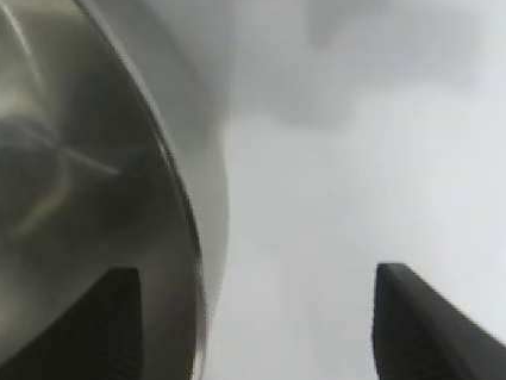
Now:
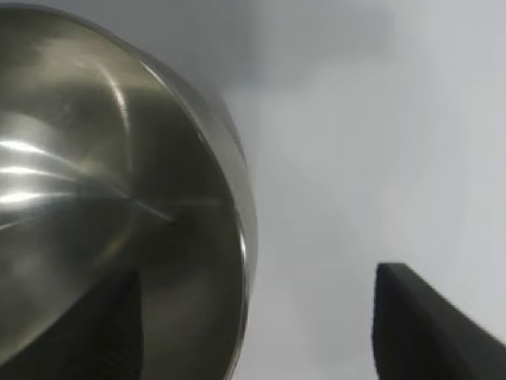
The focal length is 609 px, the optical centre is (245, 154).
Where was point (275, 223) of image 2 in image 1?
[253, 177]
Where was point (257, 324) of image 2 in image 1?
[233, 305]
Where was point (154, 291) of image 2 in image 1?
[96, 266]
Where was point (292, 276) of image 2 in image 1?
[276, 246]
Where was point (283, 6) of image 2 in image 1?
out of view
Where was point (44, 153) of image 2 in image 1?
out of view
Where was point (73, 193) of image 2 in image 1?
out of view
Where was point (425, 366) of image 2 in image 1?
on the gripper
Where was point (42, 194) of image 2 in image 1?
out of view
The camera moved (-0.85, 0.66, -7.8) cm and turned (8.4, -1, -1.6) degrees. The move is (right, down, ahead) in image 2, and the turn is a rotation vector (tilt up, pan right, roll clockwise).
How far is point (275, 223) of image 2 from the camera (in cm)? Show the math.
Same point in image 1: (253, 177)
Lens distortion: small
Corrected for the turn = (253, 177) rotated by (-8.4, 1, 1.6) degrees = (262, 268)
Disparity in y = 268 - 223 = 45 px
Pixels from centre = 268 - 154 = 114 px
Depth = (focal length × move down - pixels from centre × move ahead) / disparity = (609 × 0.66 - 114 × (-7.8)) / 45 = (401.94 - (-889.2)) / 45 = 1291.14 / 45 = 28.7 cm
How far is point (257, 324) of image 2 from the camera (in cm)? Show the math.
Same point in image 1: (233, 305)
Lens distortion: small
Corrected for the turn = (233, 305) rotated by (-8.4, 1, 1.6) degrees = (238, 404)
Disparity in y = 404 - 324 = 80 px
Pixels from centre = 404 - 154 = 250 px
Depth = (focal length × move down - pixels from centre × move ahead) / disparity = (609 × 0.66 - 250 × (-7.8)) / 80 = (401.94 - (-1950)) / 80 = 2351.94 / 80 = 29.4 cm
